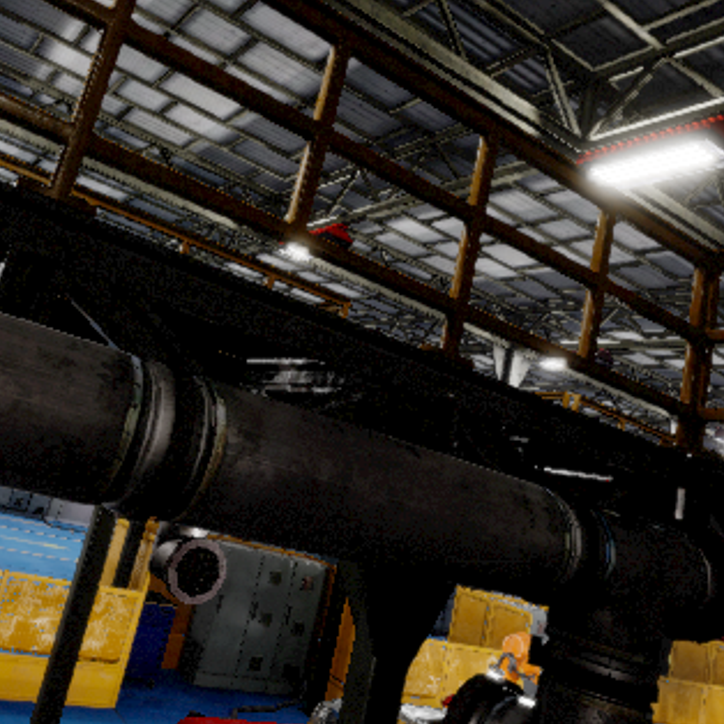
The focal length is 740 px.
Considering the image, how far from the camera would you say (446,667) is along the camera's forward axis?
13894mm

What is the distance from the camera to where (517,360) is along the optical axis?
19419mm

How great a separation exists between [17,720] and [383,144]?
968 centimetres

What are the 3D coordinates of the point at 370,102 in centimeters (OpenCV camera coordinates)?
(9, -393, 1083)

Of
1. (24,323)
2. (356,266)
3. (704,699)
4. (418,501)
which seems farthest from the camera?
(704,699)

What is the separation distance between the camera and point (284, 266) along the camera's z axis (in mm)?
20591

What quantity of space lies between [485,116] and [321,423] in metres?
2.05

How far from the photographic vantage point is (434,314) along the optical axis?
58.8 feet

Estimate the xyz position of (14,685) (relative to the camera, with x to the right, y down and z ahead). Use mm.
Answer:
(-4475, 4094, 9416)

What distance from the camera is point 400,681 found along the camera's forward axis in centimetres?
346

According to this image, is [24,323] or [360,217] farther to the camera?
[360,217]

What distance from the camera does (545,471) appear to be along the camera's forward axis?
19.8 feet

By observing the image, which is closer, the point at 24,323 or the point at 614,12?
the point at 24,323

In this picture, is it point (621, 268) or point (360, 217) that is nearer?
point (360, 217)

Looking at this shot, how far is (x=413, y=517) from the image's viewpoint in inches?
111

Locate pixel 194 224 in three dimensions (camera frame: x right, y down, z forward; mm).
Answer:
(-4410, -3632, 18571)

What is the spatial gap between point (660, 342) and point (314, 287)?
1084cm

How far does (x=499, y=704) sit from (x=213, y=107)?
10574 millimetres

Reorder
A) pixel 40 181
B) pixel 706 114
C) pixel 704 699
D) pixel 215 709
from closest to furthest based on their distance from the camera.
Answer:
pixel 40 181 < pixel 706 114 < pixel 215 709 < pixel 704 699

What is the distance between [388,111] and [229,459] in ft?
31.6

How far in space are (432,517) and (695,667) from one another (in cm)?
2101

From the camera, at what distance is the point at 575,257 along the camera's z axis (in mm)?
15518

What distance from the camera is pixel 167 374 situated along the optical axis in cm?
233
